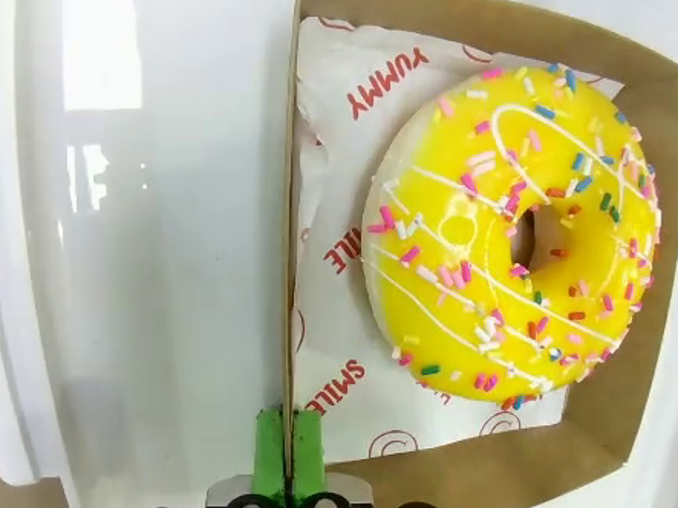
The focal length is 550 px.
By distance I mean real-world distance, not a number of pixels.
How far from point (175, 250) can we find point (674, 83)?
0.152 metres

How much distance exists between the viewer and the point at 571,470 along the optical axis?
0.164 meters

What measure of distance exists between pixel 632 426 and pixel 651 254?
0.061 metres

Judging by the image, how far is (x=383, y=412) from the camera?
15.9cm

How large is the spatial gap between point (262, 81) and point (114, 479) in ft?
0.382

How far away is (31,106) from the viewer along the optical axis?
0.354 ft

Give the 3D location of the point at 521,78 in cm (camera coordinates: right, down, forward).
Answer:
(4.3, -4.1, 12.0)

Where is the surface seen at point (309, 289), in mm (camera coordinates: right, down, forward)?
(-8, 10, 148)

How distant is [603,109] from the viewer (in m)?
0.126

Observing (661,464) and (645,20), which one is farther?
(661,464)

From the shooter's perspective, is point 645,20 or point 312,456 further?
point 645,20

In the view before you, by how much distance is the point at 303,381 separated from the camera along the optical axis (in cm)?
15.3

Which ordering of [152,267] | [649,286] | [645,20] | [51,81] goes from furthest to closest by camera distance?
[645,20], [649,286], [152,267], [51,81]

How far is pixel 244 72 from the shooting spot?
0.427 ft

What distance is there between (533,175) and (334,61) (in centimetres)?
5.4

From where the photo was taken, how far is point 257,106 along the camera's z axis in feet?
0.438

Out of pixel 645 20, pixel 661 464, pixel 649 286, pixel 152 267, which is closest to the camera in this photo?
pixel 152 267

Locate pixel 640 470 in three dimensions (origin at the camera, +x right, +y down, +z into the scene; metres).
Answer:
(0.157, 0.110, 0.241)

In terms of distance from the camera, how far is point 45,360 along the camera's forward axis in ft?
0.368

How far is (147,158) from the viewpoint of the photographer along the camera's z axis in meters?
0.127

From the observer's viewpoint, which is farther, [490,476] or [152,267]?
[490,476]

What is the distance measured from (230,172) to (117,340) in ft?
0.171

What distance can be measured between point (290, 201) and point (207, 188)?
0.82 inches
